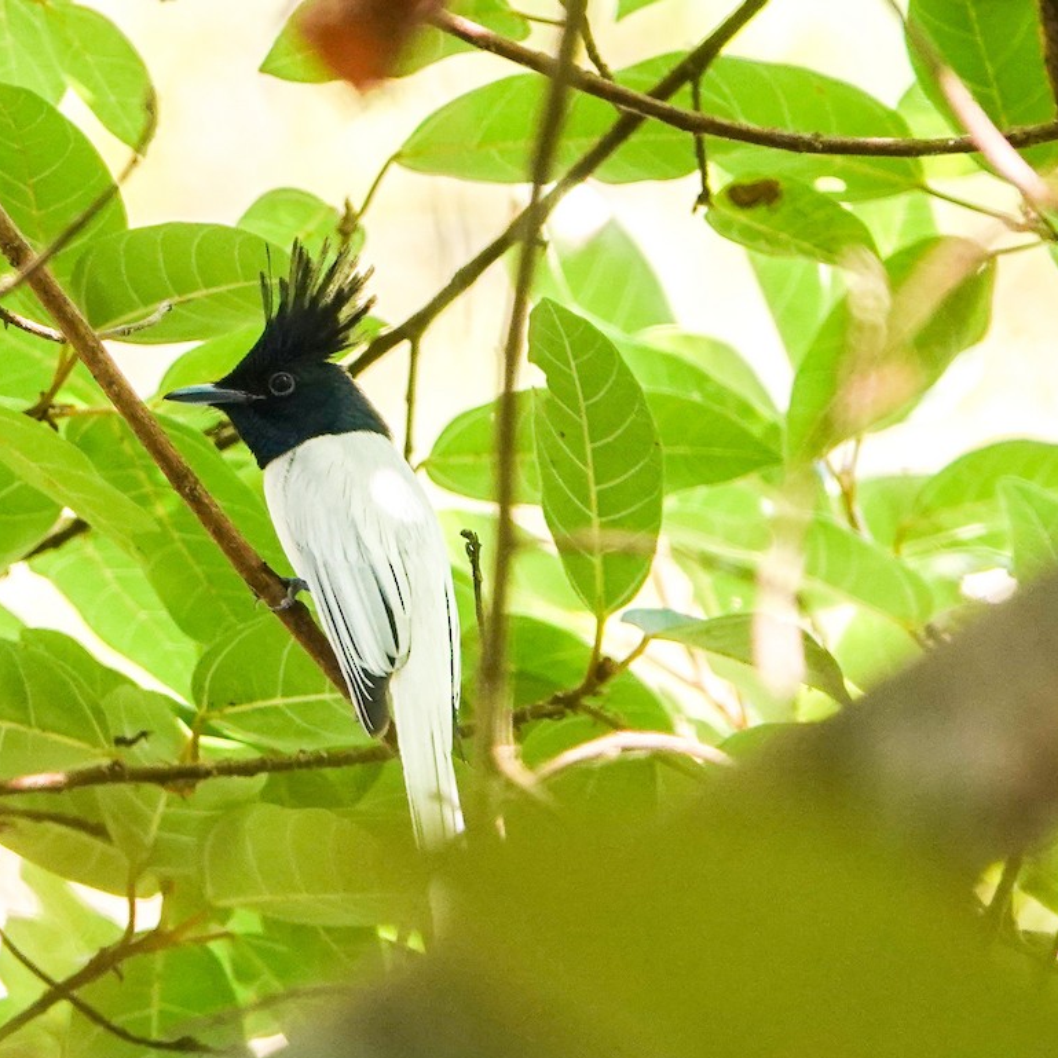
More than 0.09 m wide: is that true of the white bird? nope
